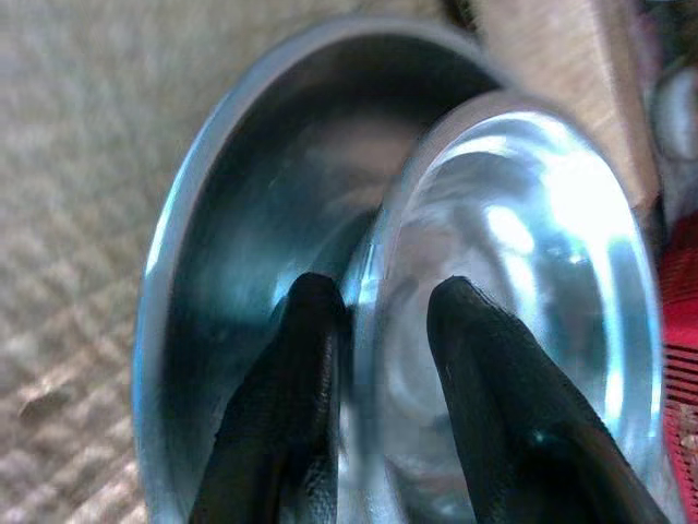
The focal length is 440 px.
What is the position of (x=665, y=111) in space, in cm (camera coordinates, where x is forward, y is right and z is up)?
(32.9, 23.3, 10.7)

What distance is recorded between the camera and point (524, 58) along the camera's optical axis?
0.173 metres

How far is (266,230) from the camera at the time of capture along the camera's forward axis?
0.373ft

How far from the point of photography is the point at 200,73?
96mm

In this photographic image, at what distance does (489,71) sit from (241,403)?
128 mm

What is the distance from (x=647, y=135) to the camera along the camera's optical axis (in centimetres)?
30.7

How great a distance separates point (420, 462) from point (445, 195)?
0.262ft

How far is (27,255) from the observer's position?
77 millimetres

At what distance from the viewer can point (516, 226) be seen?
0.159 meters

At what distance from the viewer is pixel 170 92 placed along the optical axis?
0.303 feet

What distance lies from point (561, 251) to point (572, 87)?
93 mm

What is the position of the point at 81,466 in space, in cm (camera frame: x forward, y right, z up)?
(7.8, -4.8, -3.7)

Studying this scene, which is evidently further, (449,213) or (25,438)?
(449,213)

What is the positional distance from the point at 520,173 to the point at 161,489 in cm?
13.2

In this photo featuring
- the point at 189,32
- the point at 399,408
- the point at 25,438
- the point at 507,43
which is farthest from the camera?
the point at 507,43

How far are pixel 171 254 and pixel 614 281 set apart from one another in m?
0.153

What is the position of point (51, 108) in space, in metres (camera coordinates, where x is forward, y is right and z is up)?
(0.080, -0.054, 0.027)

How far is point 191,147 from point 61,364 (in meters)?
0.047

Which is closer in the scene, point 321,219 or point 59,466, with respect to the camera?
point 59,466

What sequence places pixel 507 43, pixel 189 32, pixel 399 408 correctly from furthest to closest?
pixel 507 43 > pixel 399 408 > pixel 189 32

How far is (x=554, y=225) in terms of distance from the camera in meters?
0.161

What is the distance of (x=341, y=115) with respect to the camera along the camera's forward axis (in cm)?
12.4

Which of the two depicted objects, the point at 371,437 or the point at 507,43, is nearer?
the point at 371,437
